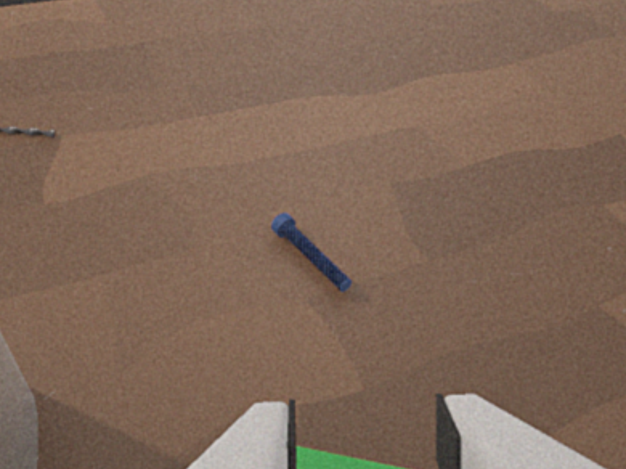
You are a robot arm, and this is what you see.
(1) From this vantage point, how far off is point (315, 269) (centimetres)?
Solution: Point (315, 269) sits 23.9 centimetres from the camera.
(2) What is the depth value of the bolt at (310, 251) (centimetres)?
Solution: Relative to the camera, the bolt at (310, 251) sits at a depth of 23.6 centimetres.
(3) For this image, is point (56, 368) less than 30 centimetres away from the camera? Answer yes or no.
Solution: yes
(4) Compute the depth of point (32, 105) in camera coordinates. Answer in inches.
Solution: Point (32, 105) appears at a camera distance of 11.9 inches.
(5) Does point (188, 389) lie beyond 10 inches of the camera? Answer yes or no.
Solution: no
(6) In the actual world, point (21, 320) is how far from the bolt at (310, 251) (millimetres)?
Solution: The straight-line distance between point (21, 320) and the bolt at (310, 251) is 104 millimetres.
